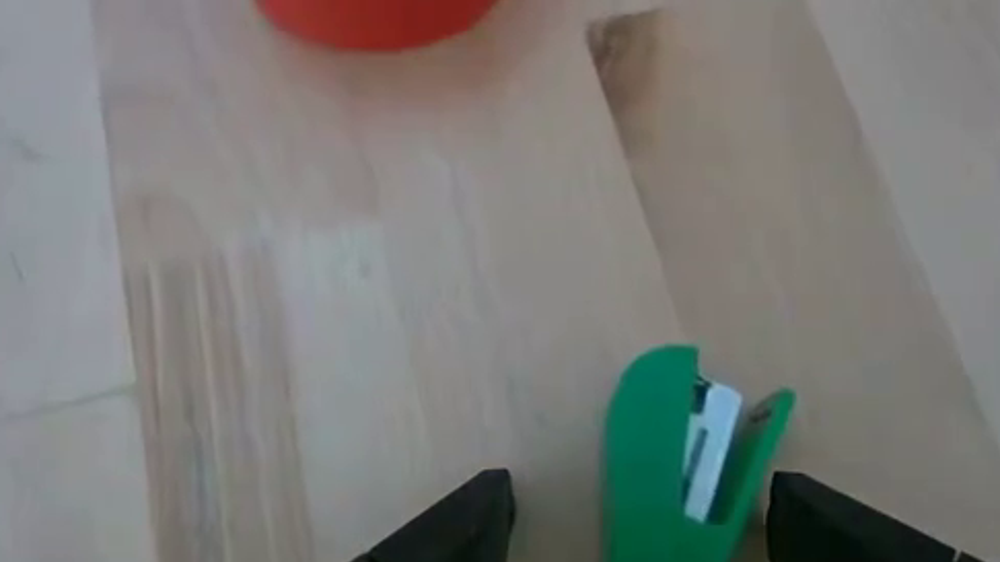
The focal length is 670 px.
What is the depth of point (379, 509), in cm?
10.9
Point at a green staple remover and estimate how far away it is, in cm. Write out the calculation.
Pixel: (673, 482)
Edge pixels: (604, 456), (749, 513)
Size in the image = √((749 - 604)² + (513 - 456)²) = 156 px
True size ≈ 2.2 cm
Depth = focal length × true size / size in the image = 670 × 2.2 / 156 = 9.4 cm
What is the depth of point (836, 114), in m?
0.13
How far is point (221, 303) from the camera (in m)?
0.12
